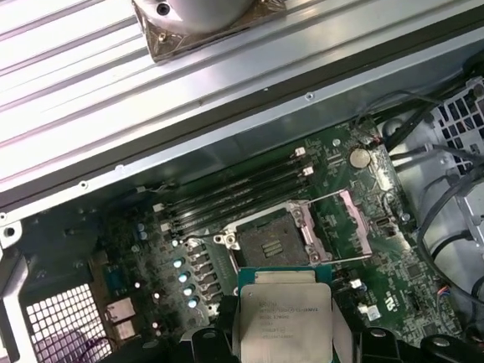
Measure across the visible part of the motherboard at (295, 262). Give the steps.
Physical span ~ 30.5 cm
Edge pixels: (108, 325), (414, 223)
Apparent span = sqrt((414 - 108)**2 + (325 - 223)**2) = 323 px
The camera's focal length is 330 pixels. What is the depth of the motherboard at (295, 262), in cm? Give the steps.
Distance from the camera = focal length * physical span / apparent span = 330 * 30.5 / 323 = 31.2 cm
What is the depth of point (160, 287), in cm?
32.8
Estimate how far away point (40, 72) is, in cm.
37.2
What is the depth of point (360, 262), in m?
0.33
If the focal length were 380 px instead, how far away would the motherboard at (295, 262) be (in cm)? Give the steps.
Distance from the camera = focal length * physical span / apparent span = 380 * 30.5 / 323 = 35.9 cm
